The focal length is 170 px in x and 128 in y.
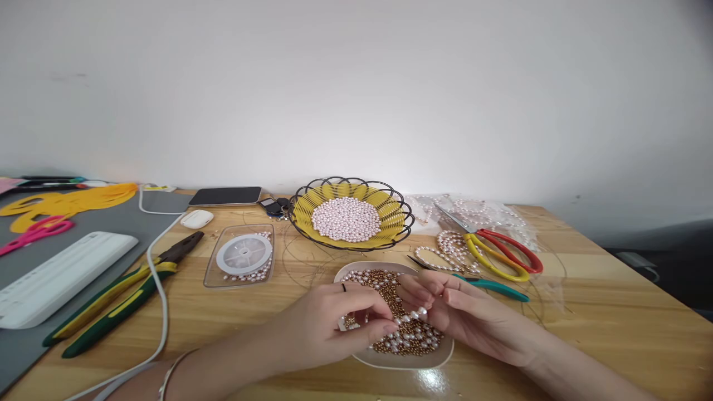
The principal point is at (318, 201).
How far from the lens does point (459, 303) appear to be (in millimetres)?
151

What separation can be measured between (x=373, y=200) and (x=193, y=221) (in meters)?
0.356

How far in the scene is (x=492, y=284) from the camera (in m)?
0.244

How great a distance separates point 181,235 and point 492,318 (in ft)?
1.456

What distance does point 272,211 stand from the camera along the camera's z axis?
13.96 inches

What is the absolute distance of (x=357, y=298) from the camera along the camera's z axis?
6.18 inches

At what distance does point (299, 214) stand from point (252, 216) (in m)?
0.116

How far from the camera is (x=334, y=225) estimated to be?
31.6cm

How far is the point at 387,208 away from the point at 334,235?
0.133 m

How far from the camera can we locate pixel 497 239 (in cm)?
31.8

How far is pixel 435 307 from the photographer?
192mm

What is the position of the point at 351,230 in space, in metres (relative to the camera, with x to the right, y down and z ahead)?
(0.058, 0.068, 0.309)

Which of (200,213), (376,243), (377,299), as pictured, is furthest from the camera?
(200,213)

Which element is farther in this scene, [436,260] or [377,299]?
[436,260]

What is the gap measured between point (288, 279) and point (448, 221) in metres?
0.332

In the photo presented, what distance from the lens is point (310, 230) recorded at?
11.57 inches

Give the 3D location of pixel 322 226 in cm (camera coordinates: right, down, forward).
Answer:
(0.7, 6.1, 31.4)

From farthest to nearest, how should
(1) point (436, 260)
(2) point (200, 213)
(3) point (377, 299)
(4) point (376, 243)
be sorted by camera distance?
(2) point (200, 213) > (1) point (436, 260) > (4) point (376, 243) > (3) point (377, 299)

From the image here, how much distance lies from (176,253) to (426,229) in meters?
0.440

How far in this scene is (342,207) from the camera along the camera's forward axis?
35.8 centimetres

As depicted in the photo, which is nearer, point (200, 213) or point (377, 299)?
point (377, 299)

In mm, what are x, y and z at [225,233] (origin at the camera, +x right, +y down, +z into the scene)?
(-162, 75, 301)
